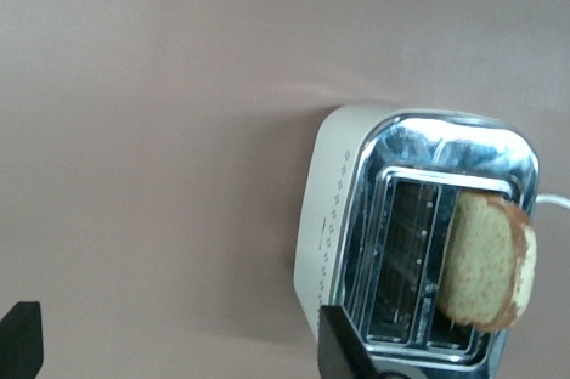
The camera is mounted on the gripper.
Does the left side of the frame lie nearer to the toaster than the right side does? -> no
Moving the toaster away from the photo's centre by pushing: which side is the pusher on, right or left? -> left
